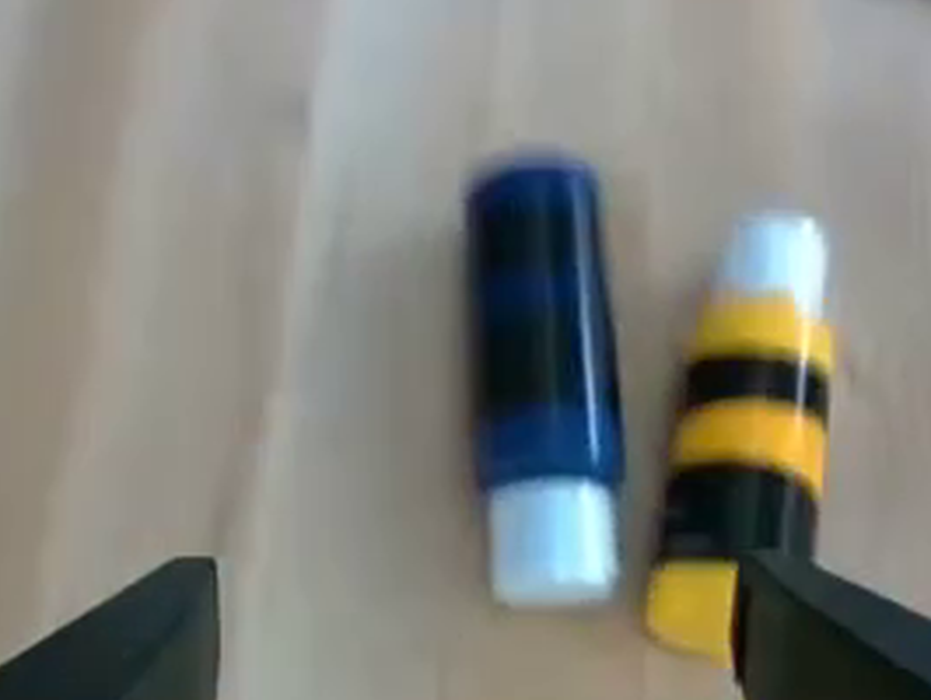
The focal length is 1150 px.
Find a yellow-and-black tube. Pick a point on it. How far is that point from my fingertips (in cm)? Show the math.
Where the fingertips would meet: at (502, 622), depth: about 10.9 cm
Yellow-and-black tube: at (747, 446), depth: about 24.2 cm
Ahead = object depth - fingertip depth = 24.2 - 10.9 = 13.3 cm
Right of the fingertips: about 6.5 cm
Down from the fingertips: about -1.5 cm
Total distance = sqrt(ahead^2 + right^2 + down^2) = sqrt(13.3^2 + 6.5^2 + (-1.5)^2) = 14.9 cm
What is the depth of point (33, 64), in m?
0.292
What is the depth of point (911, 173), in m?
0.312
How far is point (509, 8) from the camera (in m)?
0.316
